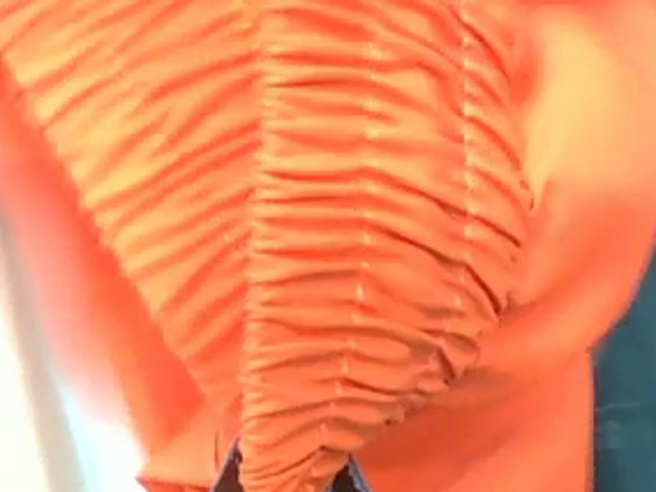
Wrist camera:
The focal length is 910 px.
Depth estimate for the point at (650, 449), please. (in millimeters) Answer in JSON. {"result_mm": 291}
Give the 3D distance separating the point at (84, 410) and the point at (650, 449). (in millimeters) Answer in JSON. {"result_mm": 214}
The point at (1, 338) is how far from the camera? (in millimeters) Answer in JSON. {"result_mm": 371}
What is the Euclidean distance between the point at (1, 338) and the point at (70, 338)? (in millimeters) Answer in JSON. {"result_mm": 33}
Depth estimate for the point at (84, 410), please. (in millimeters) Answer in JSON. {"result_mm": 357}
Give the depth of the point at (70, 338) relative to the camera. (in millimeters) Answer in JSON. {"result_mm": 362}
